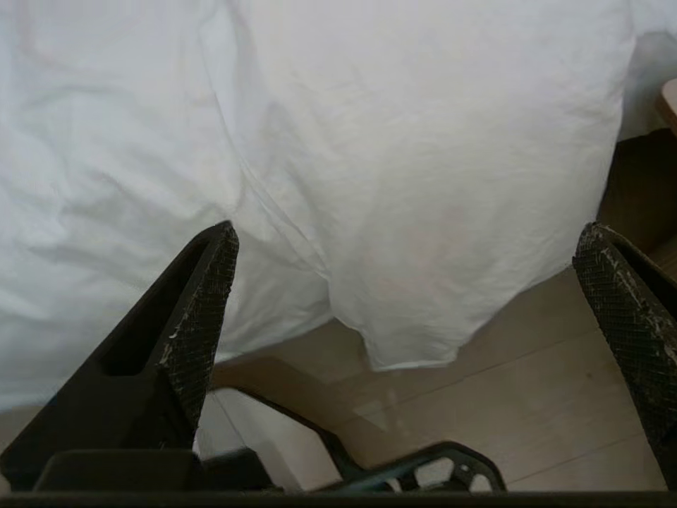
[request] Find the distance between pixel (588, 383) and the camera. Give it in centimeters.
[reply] 84 cm
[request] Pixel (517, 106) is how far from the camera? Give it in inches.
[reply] 16 in
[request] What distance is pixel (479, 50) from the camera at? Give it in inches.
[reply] 15 in
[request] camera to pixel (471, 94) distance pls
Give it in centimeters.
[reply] 39 cm
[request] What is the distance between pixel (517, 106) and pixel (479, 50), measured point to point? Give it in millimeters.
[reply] 60 mm
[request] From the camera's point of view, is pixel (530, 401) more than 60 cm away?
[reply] Yes
